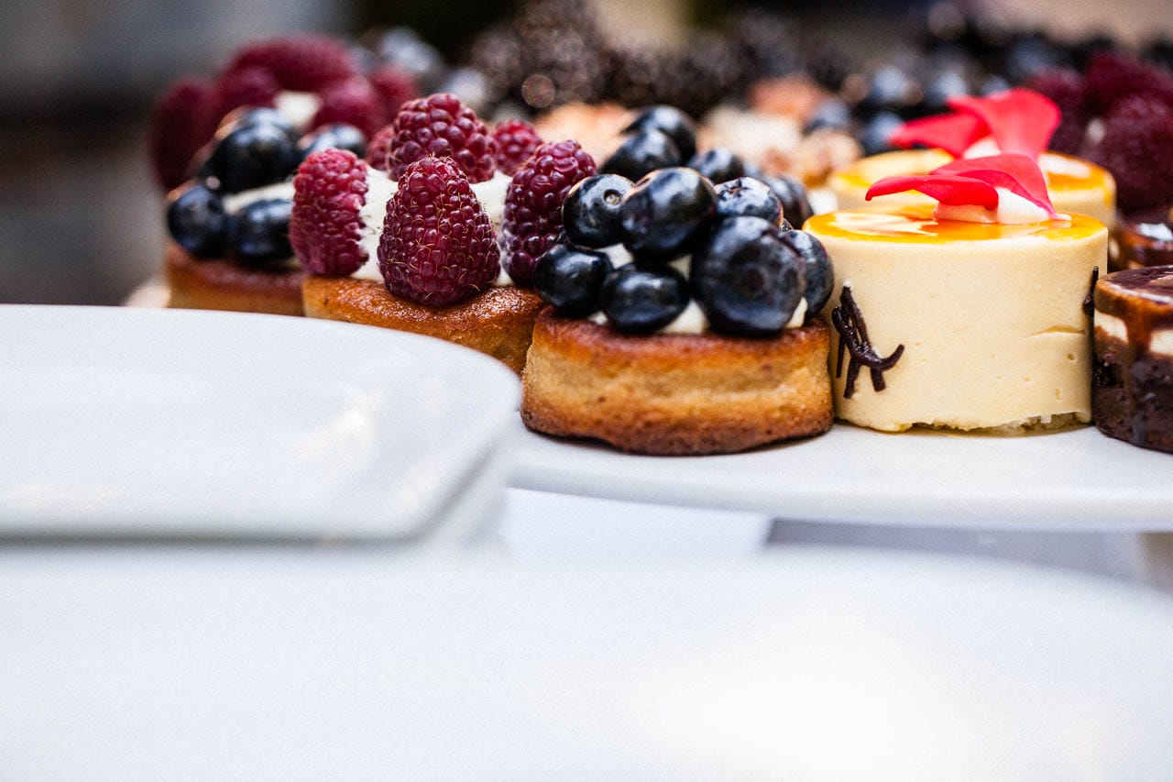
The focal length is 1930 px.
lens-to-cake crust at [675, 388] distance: 28.1 cm.
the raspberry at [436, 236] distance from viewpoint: 29.2 cm.
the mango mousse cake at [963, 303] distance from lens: 29.2 cm.
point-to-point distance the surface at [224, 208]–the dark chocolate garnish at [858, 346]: 12.6 cm.
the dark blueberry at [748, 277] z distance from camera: 27.5 cm.
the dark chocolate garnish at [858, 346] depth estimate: 29.7 cm.
